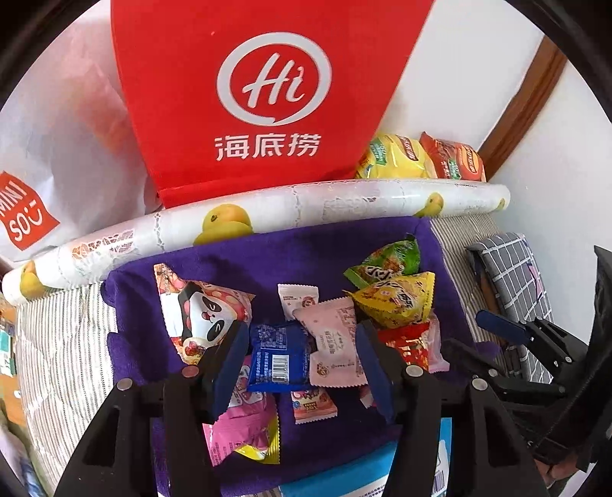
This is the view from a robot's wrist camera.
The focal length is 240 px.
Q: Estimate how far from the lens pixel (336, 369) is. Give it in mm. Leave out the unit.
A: 161
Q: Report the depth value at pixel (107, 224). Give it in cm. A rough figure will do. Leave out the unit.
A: 17
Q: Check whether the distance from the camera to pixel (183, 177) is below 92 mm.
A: No
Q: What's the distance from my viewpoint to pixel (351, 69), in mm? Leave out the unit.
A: 131
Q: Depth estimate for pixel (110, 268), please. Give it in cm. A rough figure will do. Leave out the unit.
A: 16
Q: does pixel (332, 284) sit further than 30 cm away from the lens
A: No
